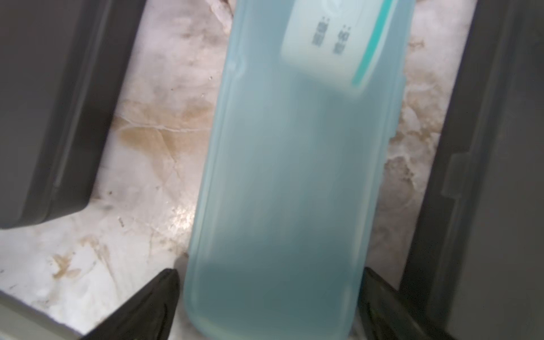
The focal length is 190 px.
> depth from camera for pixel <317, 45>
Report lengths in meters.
About 0.086 m
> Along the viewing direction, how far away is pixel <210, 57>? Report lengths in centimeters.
About 9.8 cm
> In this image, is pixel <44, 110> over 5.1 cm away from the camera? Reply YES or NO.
YES
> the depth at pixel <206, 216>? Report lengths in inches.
About 3.6 in
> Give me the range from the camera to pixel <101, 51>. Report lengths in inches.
About 3.1 in
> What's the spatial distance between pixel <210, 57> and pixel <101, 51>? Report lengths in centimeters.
About 4.5 cm
